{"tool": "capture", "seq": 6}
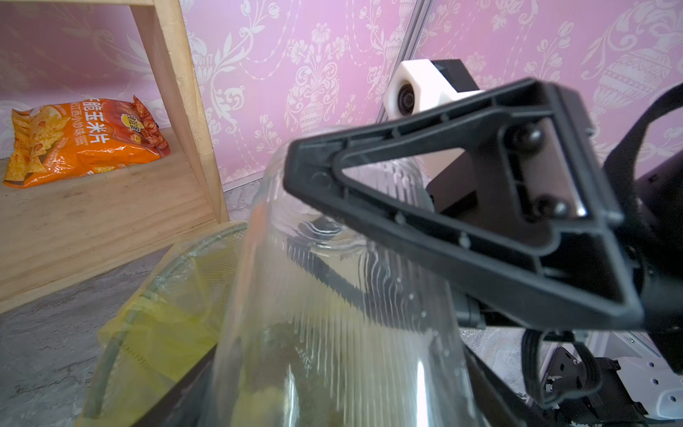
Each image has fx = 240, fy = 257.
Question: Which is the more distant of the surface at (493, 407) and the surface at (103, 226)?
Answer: The surface at (103, 226), it's more distant.

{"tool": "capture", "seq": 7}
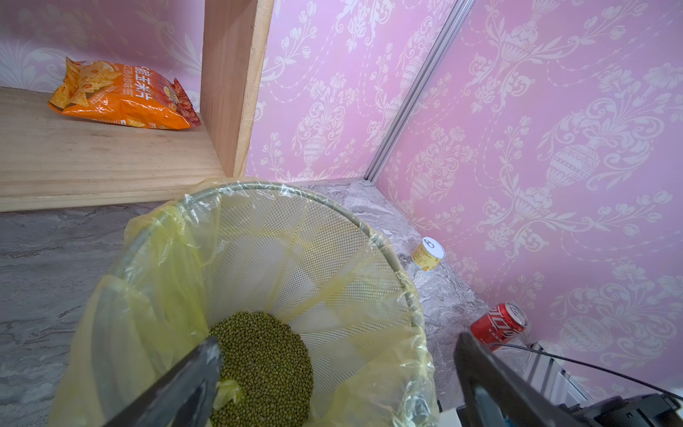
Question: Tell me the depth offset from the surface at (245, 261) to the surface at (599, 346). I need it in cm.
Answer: Around 27.7 centimetres deeper.

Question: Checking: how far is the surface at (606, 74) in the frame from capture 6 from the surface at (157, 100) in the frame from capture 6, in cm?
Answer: Around 84.8 centimetres.

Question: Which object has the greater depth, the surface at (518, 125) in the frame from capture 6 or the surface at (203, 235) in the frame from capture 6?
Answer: The surface at (203, 235) in the frame from capture 6 is further away.

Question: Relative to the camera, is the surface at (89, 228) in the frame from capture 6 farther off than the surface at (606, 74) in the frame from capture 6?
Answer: No.

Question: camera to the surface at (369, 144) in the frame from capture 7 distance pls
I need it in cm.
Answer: About 90.2 centimetres.

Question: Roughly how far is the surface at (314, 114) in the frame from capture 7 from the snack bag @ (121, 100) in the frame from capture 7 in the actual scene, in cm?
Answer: ~44.2 centimetres

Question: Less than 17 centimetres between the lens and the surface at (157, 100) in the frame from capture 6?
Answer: No.

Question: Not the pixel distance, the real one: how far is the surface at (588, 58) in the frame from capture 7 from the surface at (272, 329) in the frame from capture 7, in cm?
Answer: Estimated: 84.5 centimetres.

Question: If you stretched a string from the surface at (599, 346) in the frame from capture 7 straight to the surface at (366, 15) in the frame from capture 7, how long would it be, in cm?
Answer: About 93.6 centimetres.

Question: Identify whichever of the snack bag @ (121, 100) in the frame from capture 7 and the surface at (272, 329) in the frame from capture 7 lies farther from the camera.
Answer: The surface at (272, 329) in the frame from capture 7 sits farther back.

